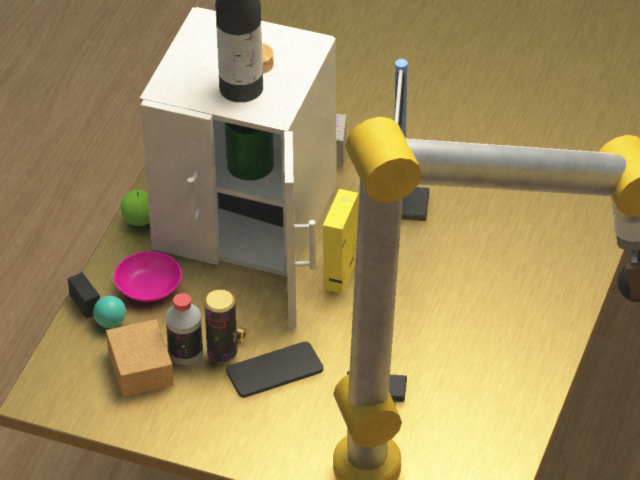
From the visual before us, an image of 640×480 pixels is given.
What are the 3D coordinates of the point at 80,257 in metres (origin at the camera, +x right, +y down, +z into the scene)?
(-0.550, 0.040, 5.835)

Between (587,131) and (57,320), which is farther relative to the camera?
(587,131)

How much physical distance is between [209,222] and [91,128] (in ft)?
5.654

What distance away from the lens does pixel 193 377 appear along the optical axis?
436.0cm

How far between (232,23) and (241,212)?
1.686ft

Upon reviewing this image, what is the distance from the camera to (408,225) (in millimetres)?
4619

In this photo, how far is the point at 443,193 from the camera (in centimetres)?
467.8

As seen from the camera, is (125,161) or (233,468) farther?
(125,161)

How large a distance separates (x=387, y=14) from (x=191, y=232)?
77.7 centimetres

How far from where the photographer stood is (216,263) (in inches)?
178.98

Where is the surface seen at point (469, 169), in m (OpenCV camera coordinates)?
(0.221, -0.104, 3.756)

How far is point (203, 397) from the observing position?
14.198 feet

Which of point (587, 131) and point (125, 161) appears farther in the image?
point (125, 161)

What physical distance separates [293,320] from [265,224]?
255mm

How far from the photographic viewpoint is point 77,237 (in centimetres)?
588.1

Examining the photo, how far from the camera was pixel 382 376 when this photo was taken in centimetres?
401.4

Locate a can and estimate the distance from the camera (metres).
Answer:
(221, 326), 4.315 metres

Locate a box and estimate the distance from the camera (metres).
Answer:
(83, 294), 4.440 metres

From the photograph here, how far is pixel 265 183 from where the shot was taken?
4.437 metres
